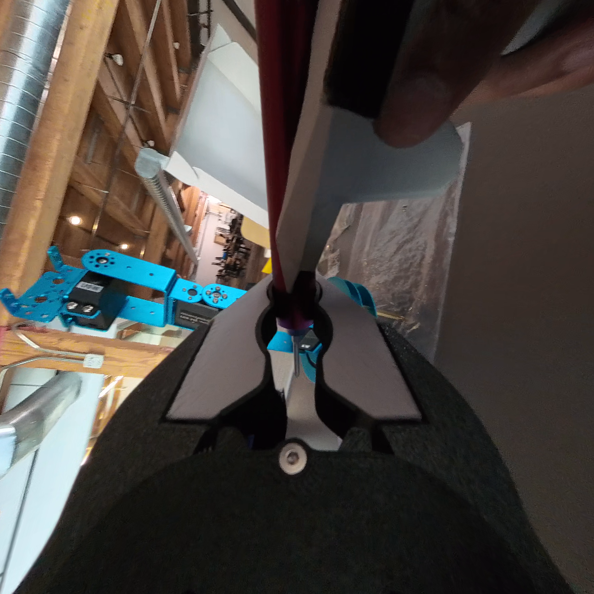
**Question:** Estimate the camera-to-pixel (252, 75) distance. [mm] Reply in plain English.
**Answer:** It's about 631 mm away.

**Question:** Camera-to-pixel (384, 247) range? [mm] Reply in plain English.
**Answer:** About 333 mm from the camera.

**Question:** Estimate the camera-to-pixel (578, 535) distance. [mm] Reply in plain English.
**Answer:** About 129 mm.

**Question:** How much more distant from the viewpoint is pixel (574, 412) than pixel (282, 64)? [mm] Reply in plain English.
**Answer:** Pixel (574, 412) sits 64 mm further back.

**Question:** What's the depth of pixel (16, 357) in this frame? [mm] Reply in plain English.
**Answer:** It's 2115 mm away.

